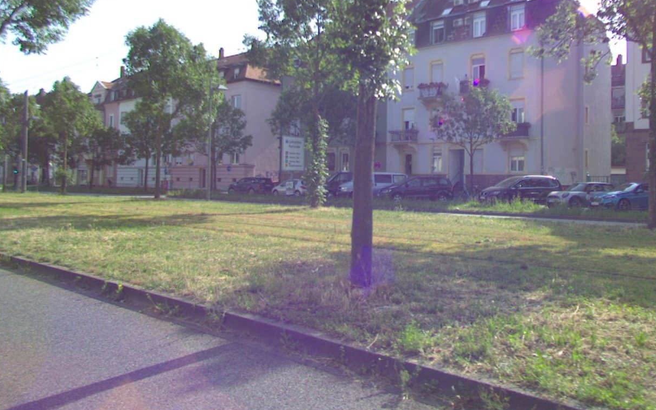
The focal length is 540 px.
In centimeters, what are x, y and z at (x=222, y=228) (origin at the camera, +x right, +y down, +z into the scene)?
(-270, 56, 1468)

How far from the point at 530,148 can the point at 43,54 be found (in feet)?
103

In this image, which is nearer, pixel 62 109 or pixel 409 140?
pixel 62 109

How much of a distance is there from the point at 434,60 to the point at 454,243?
34.4 metres

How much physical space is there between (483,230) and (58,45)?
42.4 feet

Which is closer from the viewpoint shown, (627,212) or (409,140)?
(627,212)

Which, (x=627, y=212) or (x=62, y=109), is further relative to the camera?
(x=62, y=109)

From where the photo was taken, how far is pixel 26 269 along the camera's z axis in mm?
9003

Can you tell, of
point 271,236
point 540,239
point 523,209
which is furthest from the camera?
point 523,209

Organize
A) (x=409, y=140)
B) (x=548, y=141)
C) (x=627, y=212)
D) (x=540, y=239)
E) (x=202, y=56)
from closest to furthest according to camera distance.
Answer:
(x=540, y=239) < (x=627, y=212) < (x=202, y=56) < (x=548, y=141) < (x=409, y=140)

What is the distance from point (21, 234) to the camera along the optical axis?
13.4 m

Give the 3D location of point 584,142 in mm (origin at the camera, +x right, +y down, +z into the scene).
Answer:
(20090, -4661, 40110)

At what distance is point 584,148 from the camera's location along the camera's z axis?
40072 millimetres

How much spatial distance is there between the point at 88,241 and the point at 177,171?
60.8m

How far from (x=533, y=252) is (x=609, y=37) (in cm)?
714

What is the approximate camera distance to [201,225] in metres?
15.8

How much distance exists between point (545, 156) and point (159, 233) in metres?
30.0

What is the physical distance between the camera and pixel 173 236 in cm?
1264

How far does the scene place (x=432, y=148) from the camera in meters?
43.0

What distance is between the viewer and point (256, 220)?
17.7m

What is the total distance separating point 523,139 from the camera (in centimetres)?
3611

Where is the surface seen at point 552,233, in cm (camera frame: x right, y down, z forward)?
(554, 70, 1289)

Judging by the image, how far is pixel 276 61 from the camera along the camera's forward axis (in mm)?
23541
